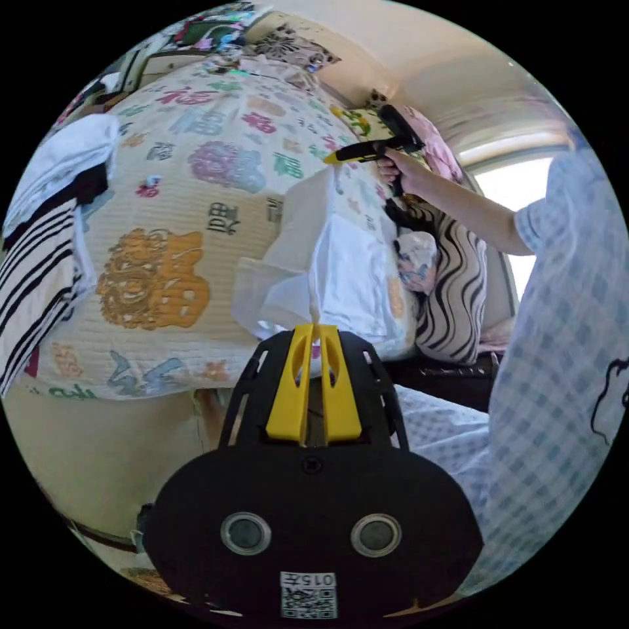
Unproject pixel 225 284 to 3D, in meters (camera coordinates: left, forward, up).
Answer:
(0.173, 0.316, 0.069)

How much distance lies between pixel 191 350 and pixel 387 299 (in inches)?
23.52

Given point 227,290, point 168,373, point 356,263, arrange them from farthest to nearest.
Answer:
1. point 356,263
2. point 227,290
3. point 168,373

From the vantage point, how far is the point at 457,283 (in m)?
0.744

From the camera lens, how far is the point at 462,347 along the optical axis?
711mm

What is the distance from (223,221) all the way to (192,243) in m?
0.080

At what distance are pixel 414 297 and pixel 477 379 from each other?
506 mm

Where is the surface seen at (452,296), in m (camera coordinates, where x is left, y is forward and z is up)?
(-0.648, 0.745, 0.117)

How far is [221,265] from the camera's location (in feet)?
1.016

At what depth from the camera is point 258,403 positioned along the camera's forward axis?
0.229 feet

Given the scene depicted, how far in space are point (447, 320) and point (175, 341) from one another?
3.206 ft

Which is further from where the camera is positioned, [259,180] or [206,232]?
[259,180]

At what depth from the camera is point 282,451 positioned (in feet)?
0.162

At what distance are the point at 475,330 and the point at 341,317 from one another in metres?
0.760

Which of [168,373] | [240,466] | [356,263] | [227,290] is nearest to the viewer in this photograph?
[240,466]

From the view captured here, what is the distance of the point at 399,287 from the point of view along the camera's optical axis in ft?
2.493

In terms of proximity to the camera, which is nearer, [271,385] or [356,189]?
[271,385]

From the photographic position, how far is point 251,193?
35.8 centimetres

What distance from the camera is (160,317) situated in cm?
23.1

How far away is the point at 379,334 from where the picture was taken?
58.6 cm

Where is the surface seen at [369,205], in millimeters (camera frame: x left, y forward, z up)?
(-227, 706, 511)

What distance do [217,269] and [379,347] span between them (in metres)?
0.541
